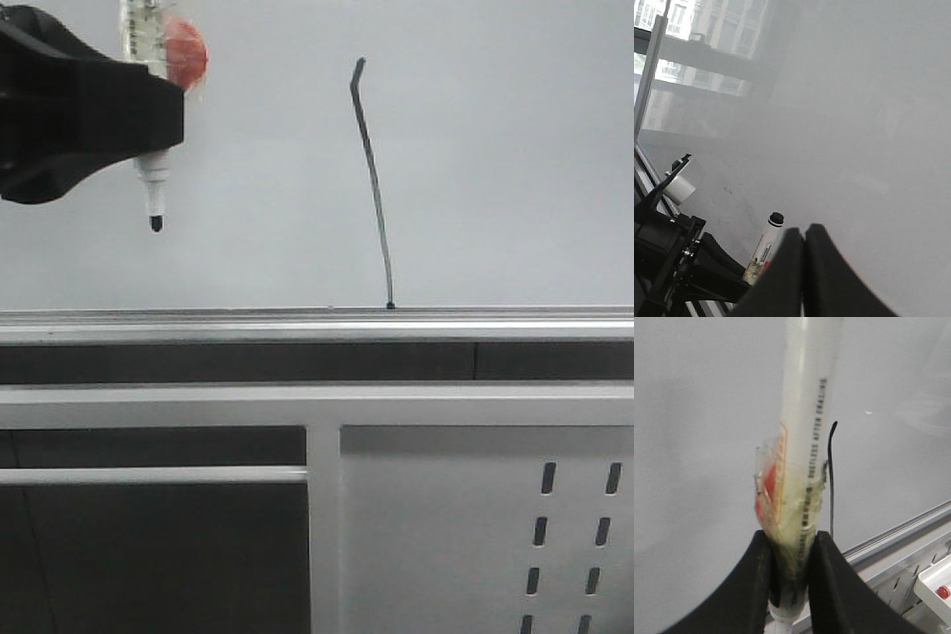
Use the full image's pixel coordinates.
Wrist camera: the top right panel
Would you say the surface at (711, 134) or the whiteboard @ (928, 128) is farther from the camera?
the surface at (711, 134)
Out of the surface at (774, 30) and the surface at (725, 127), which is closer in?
the surface at (774, 30)
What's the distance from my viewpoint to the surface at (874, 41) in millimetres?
376 mm
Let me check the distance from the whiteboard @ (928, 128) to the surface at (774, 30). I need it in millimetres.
285 mm
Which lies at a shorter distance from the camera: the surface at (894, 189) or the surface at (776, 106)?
the surface at (894, 189)
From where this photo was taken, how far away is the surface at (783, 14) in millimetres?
506 mm
